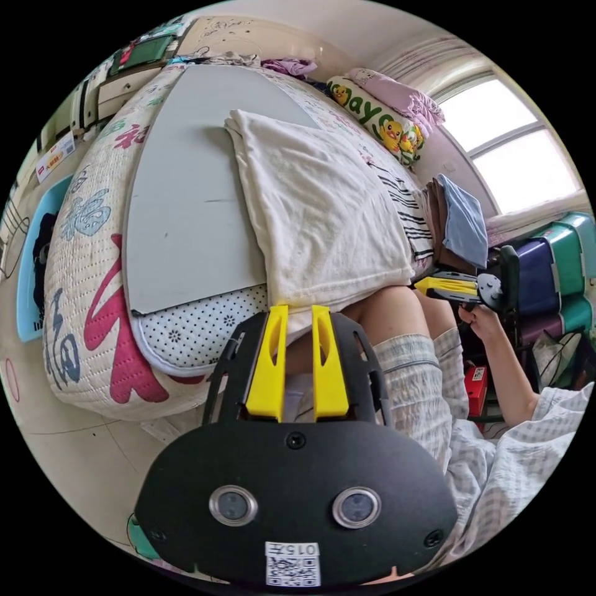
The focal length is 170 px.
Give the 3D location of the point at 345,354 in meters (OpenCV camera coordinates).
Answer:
(0.023, 0.025, 0.083)

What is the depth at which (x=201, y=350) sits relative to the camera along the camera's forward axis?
118mm

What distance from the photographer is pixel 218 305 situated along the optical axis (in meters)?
0.130

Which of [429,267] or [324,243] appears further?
[429,267]

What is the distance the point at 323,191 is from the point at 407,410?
10.31 inches

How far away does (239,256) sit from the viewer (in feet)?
0.475

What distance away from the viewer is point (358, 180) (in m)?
0.207

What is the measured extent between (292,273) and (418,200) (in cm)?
73.7

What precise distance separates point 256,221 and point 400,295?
22.1 centimetres

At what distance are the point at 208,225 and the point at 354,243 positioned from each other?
0.527 feet

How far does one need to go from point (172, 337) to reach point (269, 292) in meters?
0.087

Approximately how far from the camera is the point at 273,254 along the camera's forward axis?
14.9 cm

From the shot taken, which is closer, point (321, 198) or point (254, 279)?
point (254, 279)

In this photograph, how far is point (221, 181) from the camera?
15.0 centimetres

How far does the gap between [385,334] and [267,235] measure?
7.19 inches

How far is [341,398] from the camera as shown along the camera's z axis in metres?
0.063

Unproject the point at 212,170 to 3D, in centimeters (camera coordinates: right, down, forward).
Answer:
(-9.8, -15.0, 14.7)

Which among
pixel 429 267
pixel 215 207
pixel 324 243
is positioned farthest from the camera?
pixel 429 267

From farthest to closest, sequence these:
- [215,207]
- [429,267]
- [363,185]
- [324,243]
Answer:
1. [429,267]
2. [363,185]
3. [324,243]
4. [215,207]

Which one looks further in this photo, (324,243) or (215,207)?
(324,243)

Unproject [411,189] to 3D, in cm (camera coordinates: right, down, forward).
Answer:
(47.5, -48.2, 55.1)

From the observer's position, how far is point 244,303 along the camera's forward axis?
0.468 feet

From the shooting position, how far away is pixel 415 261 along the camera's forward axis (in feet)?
1.320
